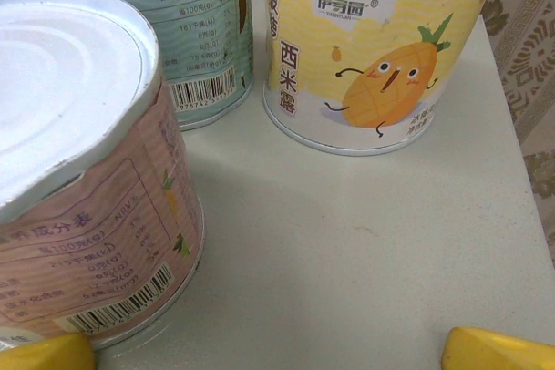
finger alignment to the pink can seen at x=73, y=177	Left: 3.3 cm / up: 5.3 cm
